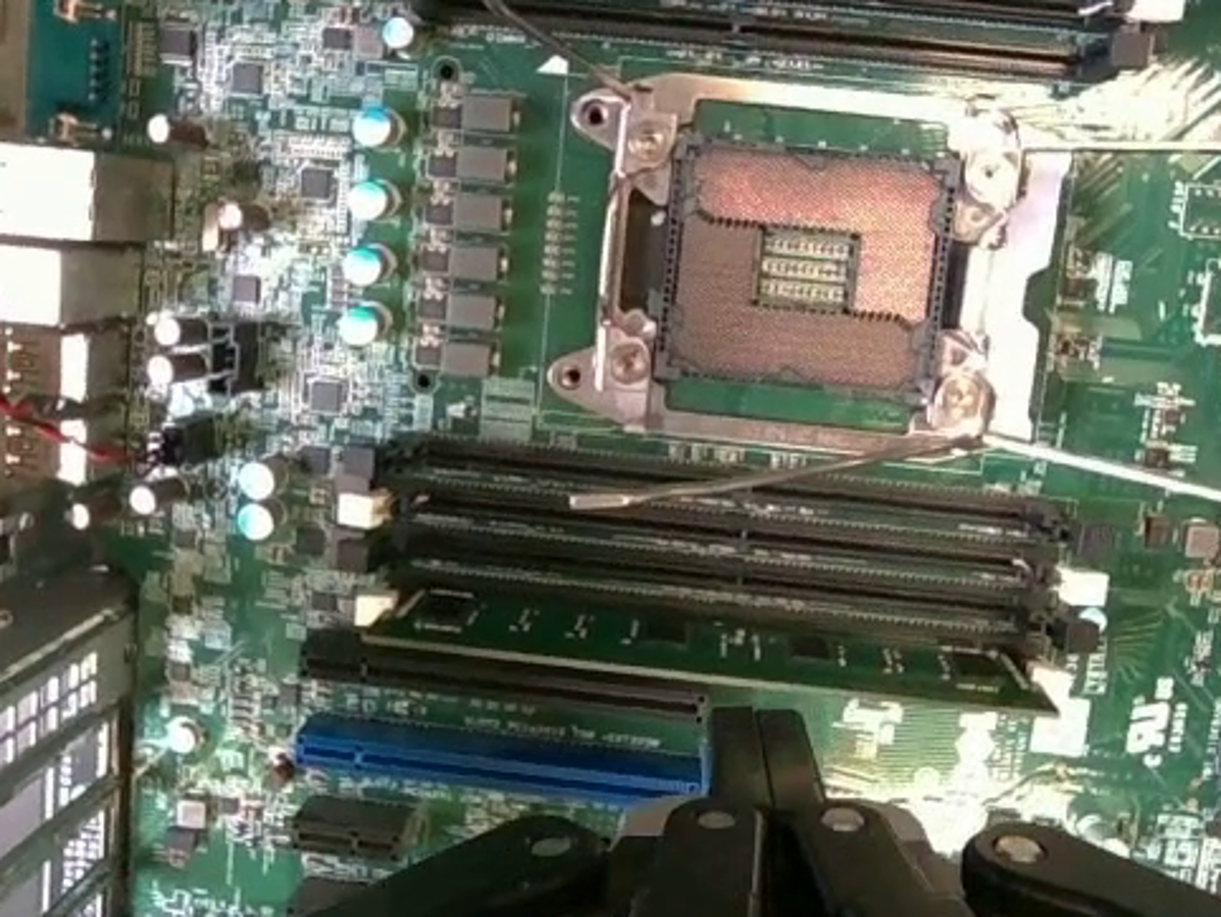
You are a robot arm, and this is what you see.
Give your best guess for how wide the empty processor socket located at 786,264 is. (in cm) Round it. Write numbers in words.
Six centimetres

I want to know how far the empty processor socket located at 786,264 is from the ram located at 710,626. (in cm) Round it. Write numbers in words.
Eight centimetres

